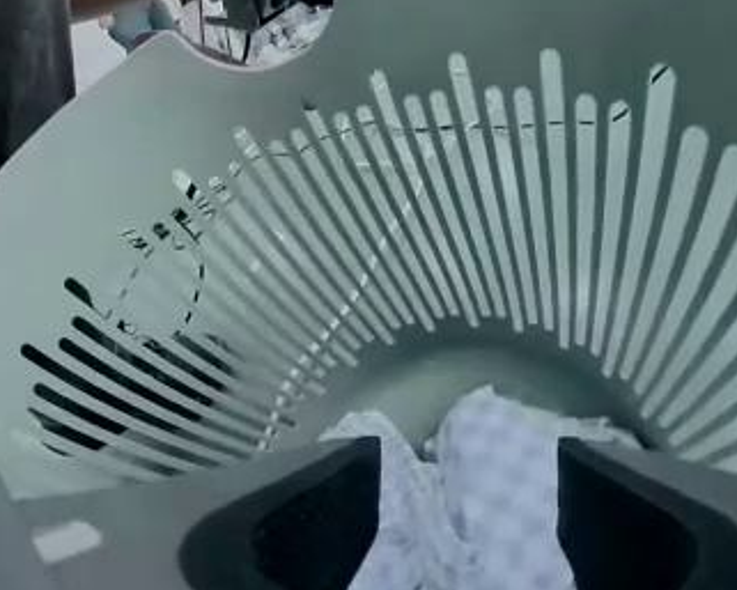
Question: Are the camera and the point at x=370, y=391 separated by more than 10 centimeters?
Answer: Yes

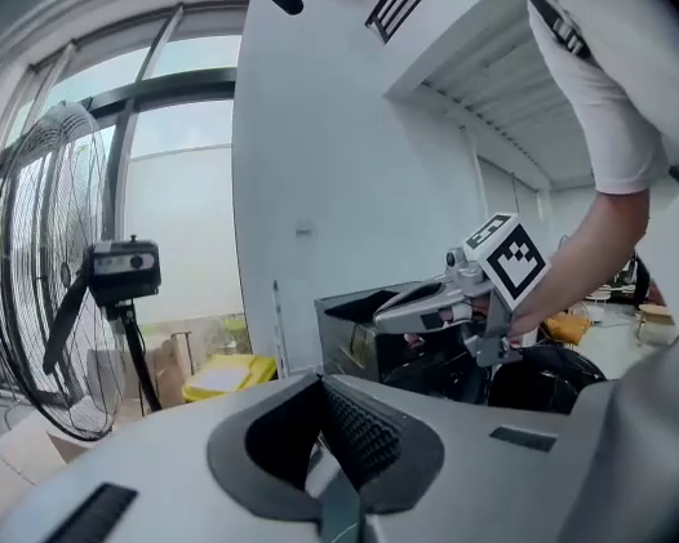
Question: Are the camera and the point at x=387, y=188 separated by more than 200 centimeters?
Answer: No

